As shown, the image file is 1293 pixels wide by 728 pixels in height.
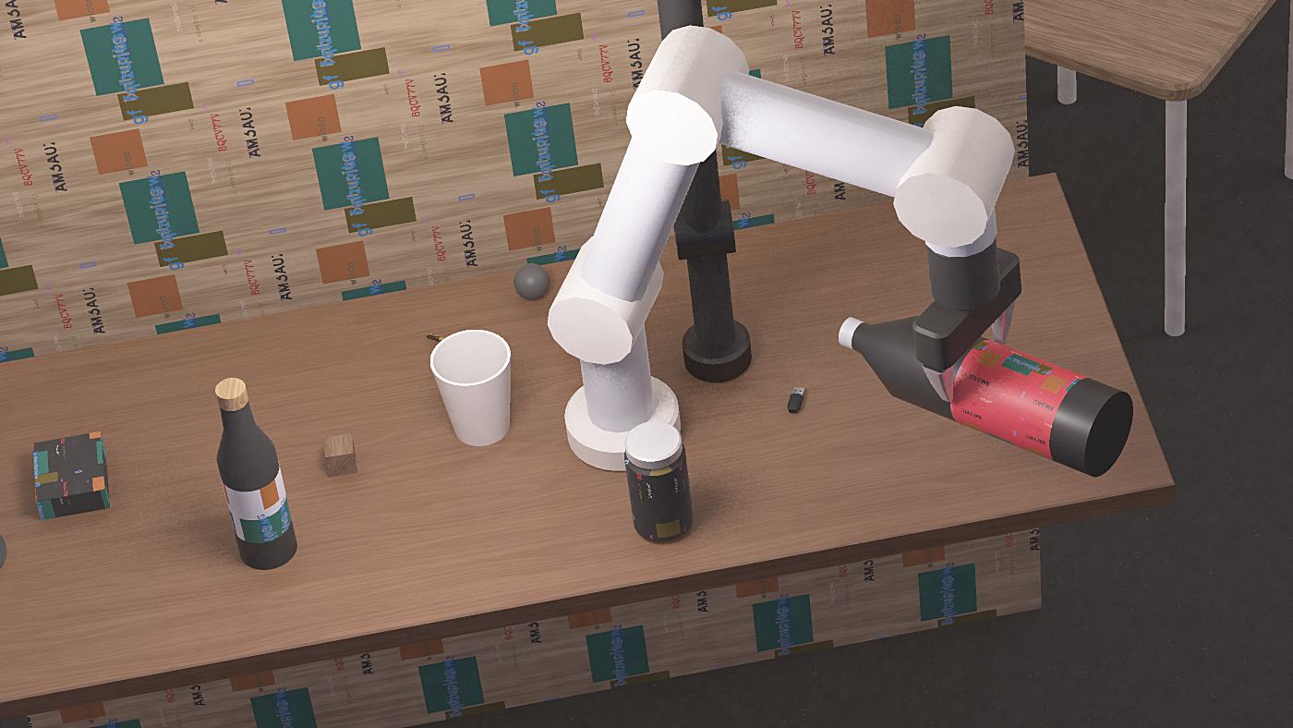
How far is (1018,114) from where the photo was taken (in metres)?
4.290

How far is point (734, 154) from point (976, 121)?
822 mm

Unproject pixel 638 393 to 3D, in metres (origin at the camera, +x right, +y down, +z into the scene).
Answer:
(-0.008, 0.030, 3.800)

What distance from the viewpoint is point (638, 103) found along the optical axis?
3470 millimetres

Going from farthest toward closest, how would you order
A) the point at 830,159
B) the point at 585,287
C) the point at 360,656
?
the point at 360,656 > the point at 585,287 > the point at 830,159

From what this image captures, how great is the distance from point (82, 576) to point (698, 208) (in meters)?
0.739

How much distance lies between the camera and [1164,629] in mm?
4831

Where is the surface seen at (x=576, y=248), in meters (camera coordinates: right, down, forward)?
(-0.082, -0.136, 4.318)

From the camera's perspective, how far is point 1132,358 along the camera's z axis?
5.202 m

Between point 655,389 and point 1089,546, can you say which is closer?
point 655,389

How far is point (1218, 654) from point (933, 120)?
1516mm

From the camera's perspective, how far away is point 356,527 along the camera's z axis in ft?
12.508

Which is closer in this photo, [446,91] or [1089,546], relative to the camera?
[446,91]

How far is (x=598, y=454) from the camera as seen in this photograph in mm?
3822

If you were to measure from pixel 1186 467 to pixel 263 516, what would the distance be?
5.667 feet

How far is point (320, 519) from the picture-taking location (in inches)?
150.63

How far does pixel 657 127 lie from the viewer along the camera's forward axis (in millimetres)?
3484

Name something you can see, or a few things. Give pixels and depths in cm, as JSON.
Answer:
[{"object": "bottle", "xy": [252, 483], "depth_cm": 369.5}, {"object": "jar", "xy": [658, 481], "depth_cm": 369.0}]
